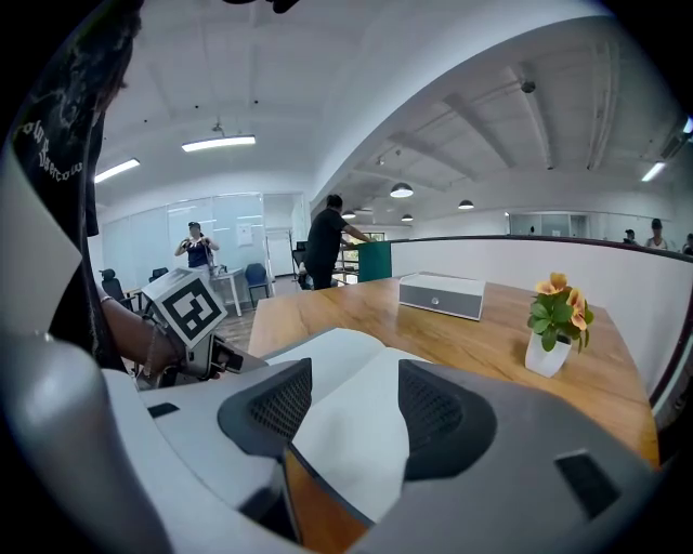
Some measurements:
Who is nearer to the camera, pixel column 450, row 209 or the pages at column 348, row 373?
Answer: It looks like the pages at column 348, row 373 is nearer.
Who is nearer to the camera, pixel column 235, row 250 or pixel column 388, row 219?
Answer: It looks like pixel column 235, row 250 is nearer.
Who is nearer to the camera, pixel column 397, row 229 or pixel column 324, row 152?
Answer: It looks like pixel column 324, row 152 is nearer.
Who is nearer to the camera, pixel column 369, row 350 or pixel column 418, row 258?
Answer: It looks like pixel column 369, row 350 is nearer.
